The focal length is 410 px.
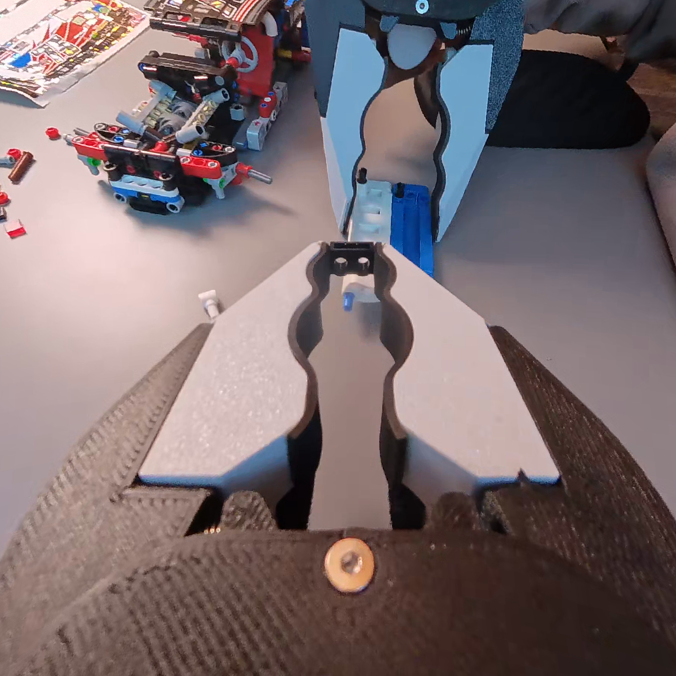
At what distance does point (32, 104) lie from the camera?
28.7 cm

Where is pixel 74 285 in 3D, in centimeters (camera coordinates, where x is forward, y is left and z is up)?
(21.3, 13.5, 2.9)

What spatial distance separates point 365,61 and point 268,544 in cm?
20.4

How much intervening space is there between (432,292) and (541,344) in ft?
0.43

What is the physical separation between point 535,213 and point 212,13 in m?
0.24

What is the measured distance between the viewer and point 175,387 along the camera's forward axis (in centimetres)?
8.2

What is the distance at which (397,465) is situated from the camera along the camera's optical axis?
0.262ft

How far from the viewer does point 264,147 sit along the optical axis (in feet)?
0.91

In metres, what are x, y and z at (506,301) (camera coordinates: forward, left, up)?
(0.221, -0.093, 0.022)

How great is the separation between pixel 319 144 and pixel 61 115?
18.7 cm

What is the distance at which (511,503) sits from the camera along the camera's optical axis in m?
0.06

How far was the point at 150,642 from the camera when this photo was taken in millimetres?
49

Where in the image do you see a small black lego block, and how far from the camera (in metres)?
[353, 257], 0.143 metres

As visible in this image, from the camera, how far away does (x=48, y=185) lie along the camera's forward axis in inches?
9.75

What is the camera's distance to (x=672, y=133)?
0.790 feet

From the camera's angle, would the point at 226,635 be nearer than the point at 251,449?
Yes
